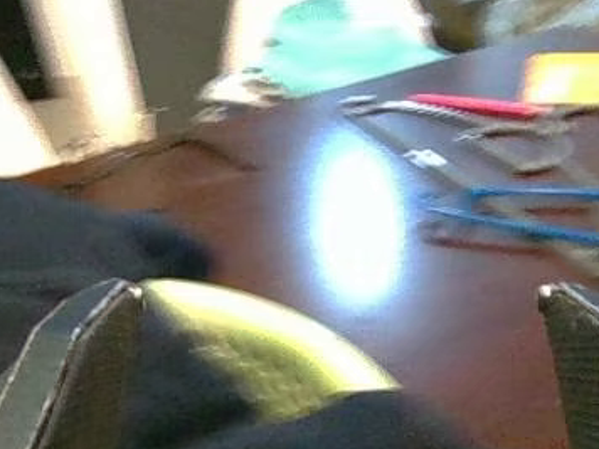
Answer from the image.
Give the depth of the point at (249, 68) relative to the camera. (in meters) 0.946 m
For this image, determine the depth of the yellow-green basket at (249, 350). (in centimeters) 29.1 cm
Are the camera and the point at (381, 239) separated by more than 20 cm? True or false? true
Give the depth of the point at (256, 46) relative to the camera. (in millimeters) 1071 mm
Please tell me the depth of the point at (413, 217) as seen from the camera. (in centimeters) 51.9 cm
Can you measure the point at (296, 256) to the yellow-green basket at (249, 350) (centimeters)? 20.6 cm
